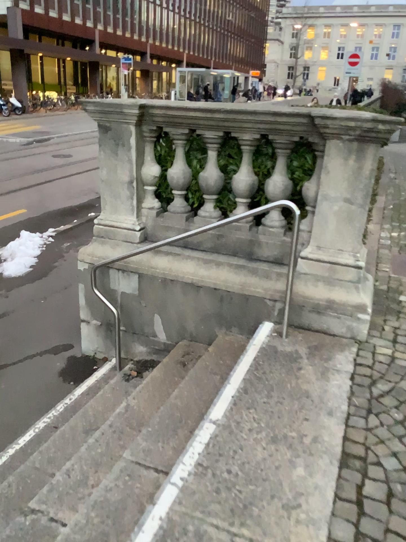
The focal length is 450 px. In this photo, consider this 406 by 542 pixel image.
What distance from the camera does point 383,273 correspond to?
3.98 metres

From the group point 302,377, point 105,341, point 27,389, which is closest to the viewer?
point 302,377

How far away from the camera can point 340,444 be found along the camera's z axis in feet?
6.76

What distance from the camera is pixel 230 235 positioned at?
340 cm

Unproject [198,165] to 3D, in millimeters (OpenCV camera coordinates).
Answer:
(-26, -777, 3479)

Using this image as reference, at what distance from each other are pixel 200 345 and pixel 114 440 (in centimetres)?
116

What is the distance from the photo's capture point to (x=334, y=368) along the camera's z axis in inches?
104

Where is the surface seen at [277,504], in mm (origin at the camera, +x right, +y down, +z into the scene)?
(292, 930, 1742)

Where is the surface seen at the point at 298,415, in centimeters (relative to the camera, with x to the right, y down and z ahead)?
(48, 75, 224)

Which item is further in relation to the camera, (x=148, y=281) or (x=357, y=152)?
(x=148, y=281)

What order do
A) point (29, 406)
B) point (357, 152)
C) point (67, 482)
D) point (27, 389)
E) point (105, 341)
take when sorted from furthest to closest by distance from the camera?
1. point (105, 341)
2. point (27, 389)
3. point (29, 406)
4. point (357, 152)
5. point (67, 482)

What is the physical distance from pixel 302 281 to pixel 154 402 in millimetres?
1289

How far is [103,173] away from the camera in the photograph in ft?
11.7

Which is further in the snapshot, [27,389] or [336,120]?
[27,389]

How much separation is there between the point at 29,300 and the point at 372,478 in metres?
3.93

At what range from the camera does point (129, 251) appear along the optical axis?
3.40 metres

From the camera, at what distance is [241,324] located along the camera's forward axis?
333 cm

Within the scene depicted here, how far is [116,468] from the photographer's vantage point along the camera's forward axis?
212cm

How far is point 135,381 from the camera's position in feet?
10.2

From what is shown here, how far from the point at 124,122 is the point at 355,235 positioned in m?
1.86

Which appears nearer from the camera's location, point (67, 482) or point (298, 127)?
point (67, 482)

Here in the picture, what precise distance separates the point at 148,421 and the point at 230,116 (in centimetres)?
205

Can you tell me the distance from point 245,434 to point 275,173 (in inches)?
72.2
